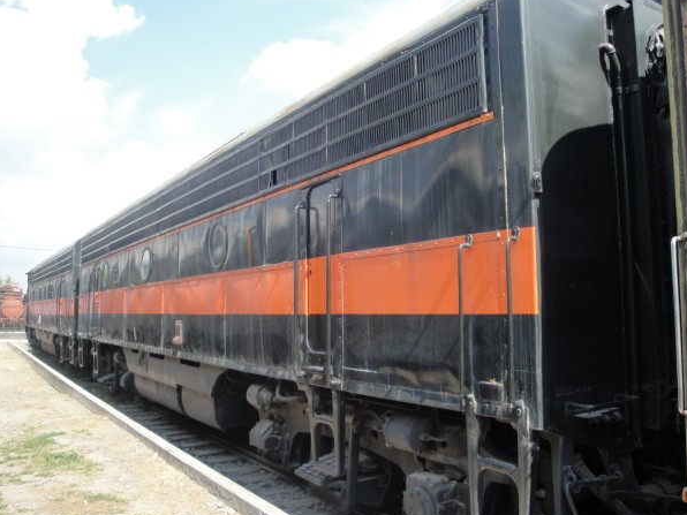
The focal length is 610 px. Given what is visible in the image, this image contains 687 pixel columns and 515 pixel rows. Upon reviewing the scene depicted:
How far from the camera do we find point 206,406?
7.81 metres

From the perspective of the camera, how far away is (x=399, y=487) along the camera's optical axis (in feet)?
17.2

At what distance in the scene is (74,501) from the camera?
5754mm

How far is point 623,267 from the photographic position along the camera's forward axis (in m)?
3.56

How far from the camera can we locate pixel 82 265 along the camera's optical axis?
17039 millimetres

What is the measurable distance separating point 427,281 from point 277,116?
3.09 metres

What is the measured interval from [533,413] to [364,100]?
270 centimetres

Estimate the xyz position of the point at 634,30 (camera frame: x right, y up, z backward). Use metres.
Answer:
(1.71, 1.33, -3.58)

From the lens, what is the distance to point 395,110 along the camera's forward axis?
4.37 metres

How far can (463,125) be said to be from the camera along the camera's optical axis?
373cm

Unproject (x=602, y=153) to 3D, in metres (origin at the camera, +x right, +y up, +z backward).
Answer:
(1.53, 0.61, -3.59)

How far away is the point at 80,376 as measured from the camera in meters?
19.1

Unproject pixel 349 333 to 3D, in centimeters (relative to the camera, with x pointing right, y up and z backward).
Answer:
(5, -58, -465)

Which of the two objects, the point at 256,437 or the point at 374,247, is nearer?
the point at 374,247

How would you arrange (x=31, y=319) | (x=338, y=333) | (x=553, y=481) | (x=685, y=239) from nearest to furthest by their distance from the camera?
(x=685, y=239)
(x=553, y=481)
(x=338, y=333)
(x=31, y=319)

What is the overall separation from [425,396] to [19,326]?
2292 inches

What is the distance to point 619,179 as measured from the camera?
361 centimetres

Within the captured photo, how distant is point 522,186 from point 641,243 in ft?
2.82

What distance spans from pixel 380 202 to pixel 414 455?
1824 millimetres

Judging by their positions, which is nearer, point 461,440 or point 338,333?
point 461,440

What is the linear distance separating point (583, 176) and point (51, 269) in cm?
2373

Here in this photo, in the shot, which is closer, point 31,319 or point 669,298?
point 669,298

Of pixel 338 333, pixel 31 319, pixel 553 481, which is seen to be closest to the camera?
pixel 553 481
